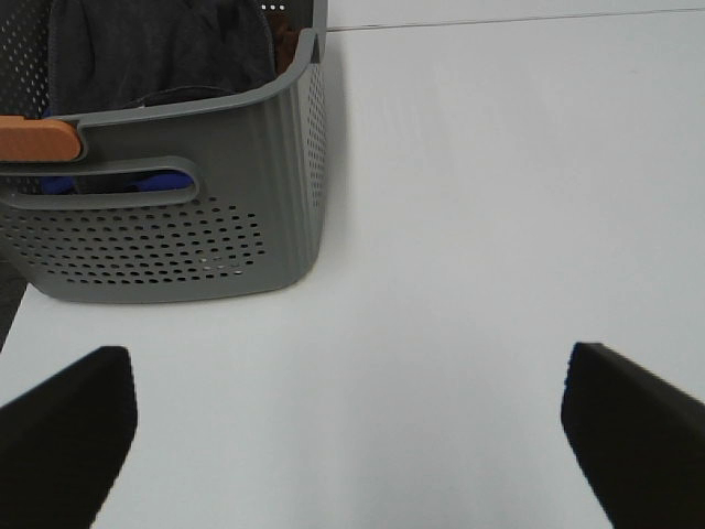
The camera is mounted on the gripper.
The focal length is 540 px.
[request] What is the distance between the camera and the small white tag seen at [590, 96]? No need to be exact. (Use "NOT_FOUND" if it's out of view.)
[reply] NOT_FOUND
